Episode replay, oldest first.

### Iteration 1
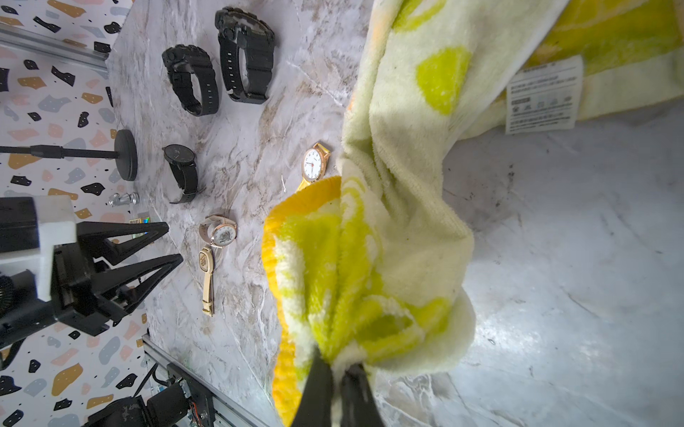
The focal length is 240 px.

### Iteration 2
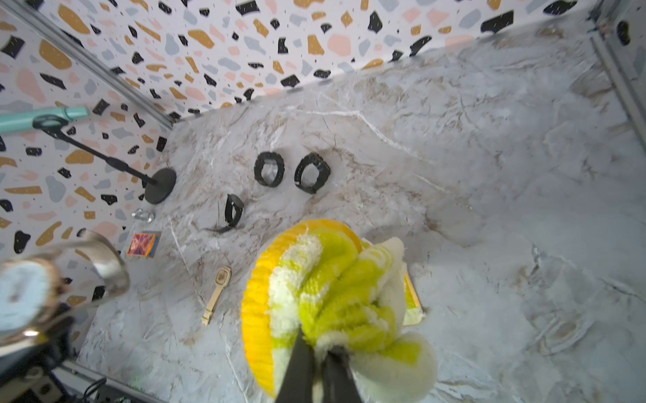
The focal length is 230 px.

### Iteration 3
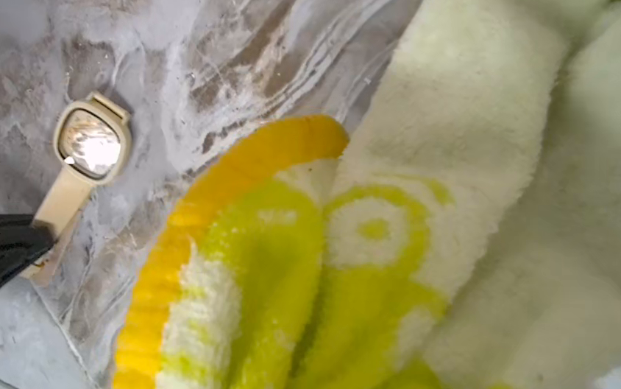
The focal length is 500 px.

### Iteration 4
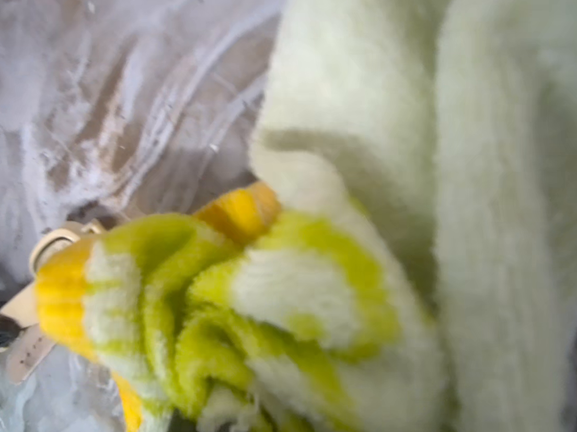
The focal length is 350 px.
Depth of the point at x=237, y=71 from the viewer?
By my estimate, the point at x=237, y=71 is 9.4 centimeters from the camera.
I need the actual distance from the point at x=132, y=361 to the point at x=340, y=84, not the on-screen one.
The segment joining the point at x=132, y=361 and the point at x=340, y=84 has a length of 7.0 centimeters.
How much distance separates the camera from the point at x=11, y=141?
The point at x=11, y=141 appears at a camera distance of 12.5 centimeters.
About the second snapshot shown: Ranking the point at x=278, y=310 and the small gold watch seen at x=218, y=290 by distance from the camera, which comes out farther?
Of the point at x=278, y=310 and the small gold watch seen at x=218, y=290, the more distant from the viewpoint is the small gold watch seen at x=218, y=290.
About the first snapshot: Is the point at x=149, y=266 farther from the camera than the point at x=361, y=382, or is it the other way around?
Of the point at x=149, y=266 and the point at x=361, y=382, the more remote from the camera is the point at x=149, y=266.
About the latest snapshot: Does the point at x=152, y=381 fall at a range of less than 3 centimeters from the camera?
no
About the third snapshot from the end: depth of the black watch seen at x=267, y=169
The range from the camera to the black watch seen at x=267, y=169 is 57.5 centimeters.
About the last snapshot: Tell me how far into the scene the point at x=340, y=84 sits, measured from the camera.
The estimated depth of the point at x=340, y=84 from the camera is 7.4 centimeters.
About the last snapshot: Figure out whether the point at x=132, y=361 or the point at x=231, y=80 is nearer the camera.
Out of the point at x=231, y=80 and the point at x=132, y=361, closest to the camera is the point at x=132, y=361.
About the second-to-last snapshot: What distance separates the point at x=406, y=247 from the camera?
The estimated depth of the point at x=406, y=247 from the camera is 9.4 centimeters.
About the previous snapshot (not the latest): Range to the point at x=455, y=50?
Measured from the camera, the point at x=455, y=50 is 11.6 centimeters away.
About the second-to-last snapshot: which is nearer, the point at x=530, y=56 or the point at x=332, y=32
Between the point at x=530, y=56 and the point at x=332, y=32, the lens is nearest to the point at x=530, y=56.
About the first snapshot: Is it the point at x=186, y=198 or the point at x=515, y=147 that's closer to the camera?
Depth-wise, of the point at x=186, y=198 and the point at x=515, y=147, the nearer is the point at x=515, y=147.
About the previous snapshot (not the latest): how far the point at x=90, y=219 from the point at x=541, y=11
The 3D distance between the point at x=90, y=219 and the point at x=541, y=11 comes to 21.1 centimeters.
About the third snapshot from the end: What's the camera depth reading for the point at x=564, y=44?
In camera coordinates, the point at x=564, y=44 has a depth of 42.4 centimeters.
